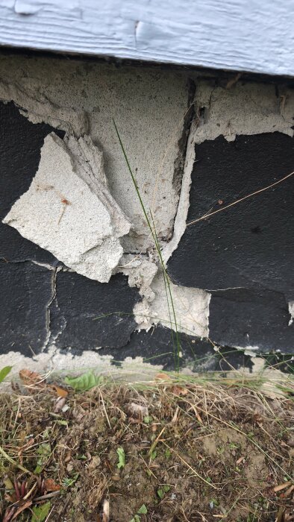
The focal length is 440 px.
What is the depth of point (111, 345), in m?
0.69
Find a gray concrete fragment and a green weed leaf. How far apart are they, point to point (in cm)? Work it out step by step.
Gray concrete fragment: pixel (72, 209), depth ≈ 56.8 cm
Green weed leaf: pixel (84, 381), depth ≈ 69.0 cm
Difference in the image plane ≈ 25.5 cm
Depth difference = 69.0 - 56.8 = 12.2 cm
Total distance = √(difference in the image plane² + depth difference²) = √(25.5² + 12.2²) = 28.3 cm
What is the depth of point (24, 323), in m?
0.66
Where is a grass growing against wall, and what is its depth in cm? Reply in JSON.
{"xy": [160, 260], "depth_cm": 63.0}
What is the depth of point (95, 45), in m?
0.37
